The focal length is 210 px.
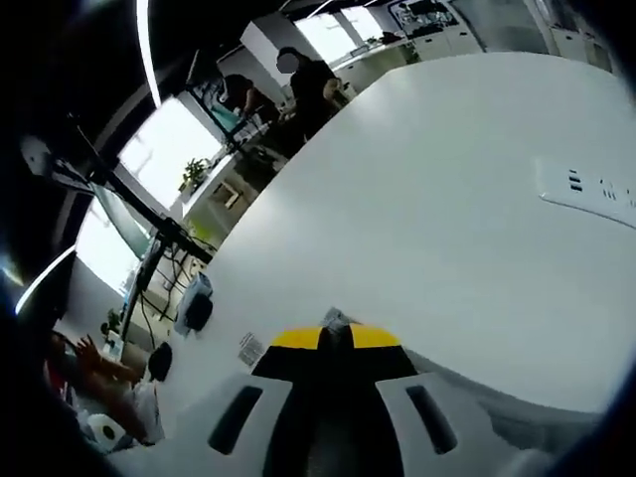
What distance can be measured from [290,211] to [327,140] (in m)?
0.193

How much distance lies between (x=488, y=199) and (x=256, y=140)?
189.7 cm

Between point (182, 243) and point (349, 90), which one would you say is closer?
point (182, 243)

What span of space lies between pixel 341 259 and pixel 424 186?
10.2 centimetres

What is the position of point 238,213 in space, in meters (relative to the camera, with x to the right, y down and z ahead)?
(-1.335, -0.259, 2.830)

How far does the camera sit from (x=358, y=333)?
0.317 feet

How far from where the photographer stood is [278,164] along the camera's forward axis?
1983 mm

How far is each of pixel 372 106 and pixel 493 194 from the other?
0.360 m

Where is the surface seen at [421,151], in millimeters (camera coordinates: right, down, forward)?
(103, -89, 208)

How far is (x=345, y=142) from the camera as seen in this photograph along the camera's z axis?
339mm

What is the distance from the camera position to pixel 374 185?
0.721 ft

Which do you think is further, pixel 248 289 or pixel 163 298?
pixel 163 298

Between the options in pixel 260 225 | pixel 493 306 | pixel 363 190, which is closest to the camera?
pixel 493 306

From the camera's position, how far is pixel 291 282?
0.660ft

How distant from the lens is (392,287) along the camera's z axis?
138 mm

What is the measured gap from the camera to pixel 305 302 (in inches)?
6.88

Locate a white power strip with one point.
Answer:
(596, 188)

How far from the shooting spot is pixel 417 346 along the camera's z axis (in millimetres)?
103
